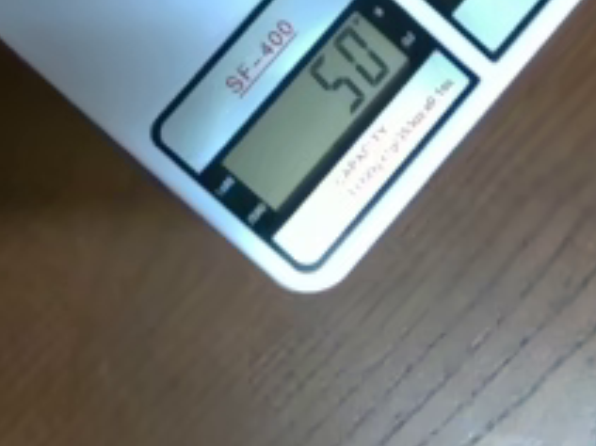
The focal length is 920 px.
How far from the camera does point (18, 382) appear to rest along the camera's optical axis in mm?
249

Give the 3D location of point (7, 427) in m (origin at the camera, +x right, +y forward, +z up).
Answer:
(-0.078, 0.250, -0.054)

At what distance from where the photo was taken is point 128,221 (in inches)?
9.85

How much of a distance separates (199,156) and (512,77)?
86 mm

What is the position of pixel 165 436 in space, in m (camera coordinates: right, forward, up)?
(-0.036, 0.252, -0.056)

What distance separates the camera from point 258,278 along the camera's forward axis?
25.2 cm

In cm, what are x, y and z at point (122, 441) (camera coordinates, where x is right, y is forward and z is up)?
(-4.7, 25.1, -5.8)

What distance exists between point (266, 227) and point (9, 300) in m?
0.074

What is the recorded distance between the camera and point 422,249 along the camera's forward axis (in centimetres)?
25.5

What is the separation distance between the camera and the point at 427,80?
240mm

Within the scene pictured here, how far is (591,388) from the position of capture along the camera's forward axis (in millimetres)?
258

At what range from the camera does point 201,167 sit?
232 mm

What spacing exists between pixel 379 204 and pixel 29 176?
0.312ft

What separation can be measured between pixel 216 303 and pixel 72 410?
0.048m

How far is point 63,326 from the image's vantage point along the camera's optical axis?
0.250 meters

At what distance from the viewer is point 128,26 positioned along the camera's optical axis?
229mm

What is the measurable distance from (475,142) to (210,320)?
0.087 metres
